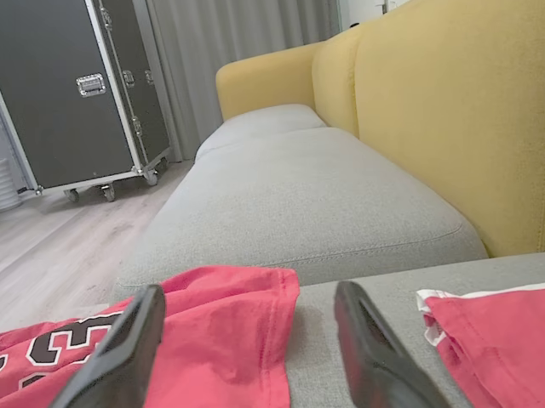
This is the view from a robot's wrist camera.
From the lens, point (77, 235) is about 2.06m away.
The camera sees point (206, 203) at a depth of 0.81m.
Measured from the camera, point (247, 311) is 0.30m away.
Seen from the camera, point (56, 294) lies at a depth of 1.42m.
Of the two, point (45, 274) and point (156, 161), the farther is point (156, 161).
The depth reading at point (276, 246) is 0.61m.
